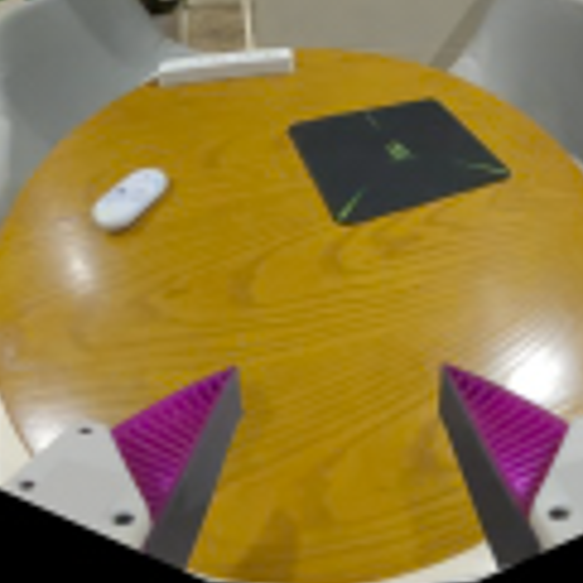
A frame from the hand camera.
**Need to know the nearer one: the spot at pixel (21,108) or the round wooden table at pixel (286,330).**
the round wooden table at pixel (286,330)

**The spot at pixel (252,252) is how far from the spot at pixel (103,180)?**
25.0 centimetres

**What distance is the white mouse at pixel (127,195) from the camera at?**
46.5 centimetres

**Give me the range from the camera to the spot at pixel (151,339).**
38.4 centimetres

